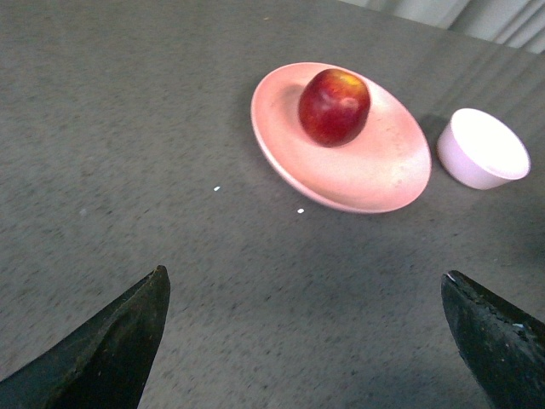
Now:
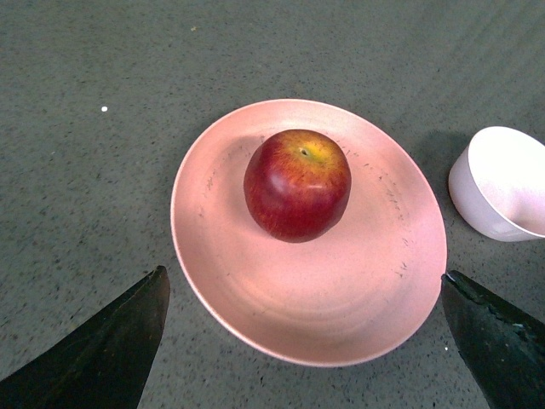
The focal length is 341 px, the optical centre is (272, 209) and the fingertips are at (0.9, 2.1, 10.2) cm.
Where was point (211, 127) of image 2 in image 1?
[277, 70]
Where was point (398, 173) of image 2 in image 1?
[401, 127]
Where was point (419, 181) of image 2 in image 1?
[415, 132]
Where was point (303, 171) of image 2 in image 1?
[342, 87]
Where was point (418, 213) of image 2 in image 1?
[412, 152]
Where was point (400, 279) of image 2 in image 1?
[396, 188]
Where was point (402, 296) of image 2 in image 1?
[396, 195]
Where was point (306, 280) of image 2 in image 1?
[332, 172]
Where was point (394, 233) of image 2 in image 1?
[394, 162]
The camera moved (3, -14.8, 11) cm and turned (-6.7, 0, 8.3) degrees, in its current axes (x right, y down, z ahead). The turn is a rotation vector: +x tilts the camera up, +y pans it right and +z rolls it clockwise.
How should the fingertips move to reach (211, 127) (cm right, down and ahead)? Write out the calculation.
Match in image 1: (277, 70)
Lens distortion: small
Without the rotation = (277, 70) rotated by (6.7, 0, -8.3) degrees = (253, 22)
Disparity in y = 22 - 127 = -105 px
Pixels from centre = 22 - 209 = -187 px
Depth = (focal length * move down - pixels from centre * move ahead) / disparity = (341 * (-14.8) - (-187) * 11) / (-105) = (-5046.8 - (-2057)) / (-105) = -2989.8 / (-105) = 28.5 cm
Right of the camera = (x - centre x) * depth / focal length = (211 - 272) * 28.5 / 341 = -5.1 cm
Down from the camera = (y - centre y) * depth / focal length = (127 - 209) * 28.5 / 341 = -6.9 cm
From the fingertips = (right, down, depth) - fingertips = (-5.1, -6.9, 28.5) - (0.9, 2.1, 10.2) = (-6.0, -9.0, 18.3) cm
Would the fingertips close on that exact spot? no
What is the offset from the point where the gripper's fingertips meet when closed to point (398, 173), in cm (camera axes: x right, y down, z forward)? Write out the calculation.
Match in image 1: (401, 127)
Lens distortion: small
Without the rotation = (401, 127) rotated by (6.7, 0, -8.3) degrees = (389, 65)
Disparity in y = 65 - 173 = -108 px
Pixels from centre = 65 - 209 = -144 px
Depth = (focal length * move down - pixels from centre * move ahead) / disparity = (341 * (-14.8) - (-144) * 11) / (-108) = (-5046.8 - (-1584)) / (-108) = -3462.8 / (-108) = 32.1 cm
Right of the camera = (x - centre x) * depth / focal length = (398 - 272) * 32.1 / 341 = 11.9 cm
Down from the camera = (y - centre y) * depth / focal length = (173 - 209) * 32.1 / 341 = -3.4 cm
From the fingertips = (right, down, depth) - fingertips = (11.9, -3.4, 32.1) - (0.9, 2.1, 10.2) = (11.0, -5.5, 21.9) cm
Would the fingertips close on that exact spot? no
